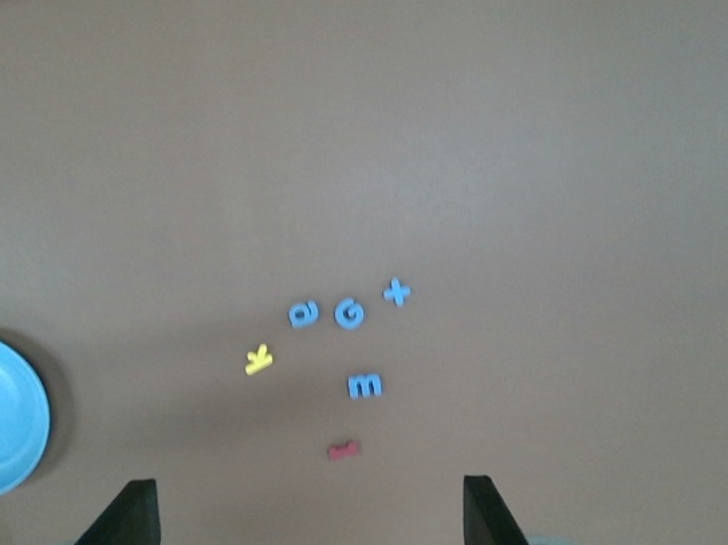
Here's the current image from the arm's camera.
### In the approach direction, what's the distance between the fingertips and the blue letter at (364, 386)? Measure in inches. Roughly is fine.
17

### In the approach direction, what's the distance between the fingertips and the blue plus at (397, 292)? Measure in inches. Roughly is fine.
17

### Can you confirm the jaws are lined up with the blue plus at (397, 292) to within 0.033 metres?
no

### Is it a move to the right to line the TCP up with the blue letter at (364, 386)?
yes

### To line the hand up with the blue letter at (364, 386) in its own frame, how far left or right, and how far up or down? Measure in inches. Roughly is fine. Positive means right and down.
1, 4

